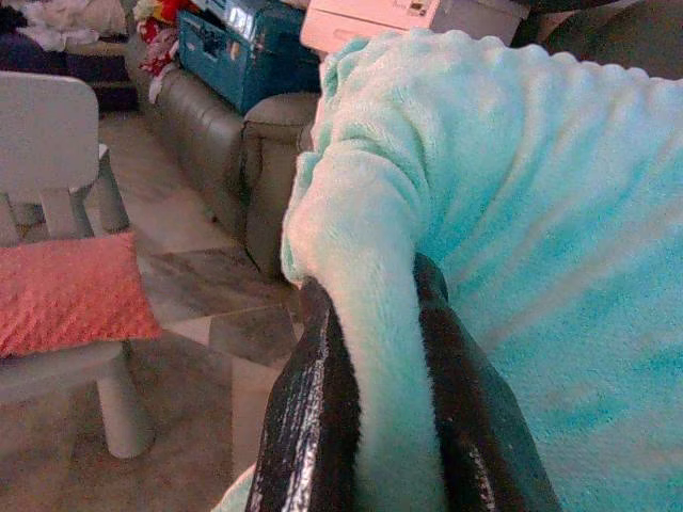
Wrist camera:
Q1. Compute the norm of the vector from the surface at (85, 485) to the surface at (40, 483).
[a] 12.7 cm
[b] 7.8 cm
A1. [b]

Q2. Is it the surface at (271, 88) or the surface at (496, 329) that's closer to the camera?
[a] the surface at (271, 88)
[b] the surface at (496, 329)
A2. [b]

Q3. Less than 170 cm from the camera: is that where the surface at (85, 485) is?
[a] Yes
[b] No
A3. [a]

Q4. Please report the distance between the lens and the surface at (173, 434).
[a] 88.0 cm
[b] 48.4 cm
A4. [a]

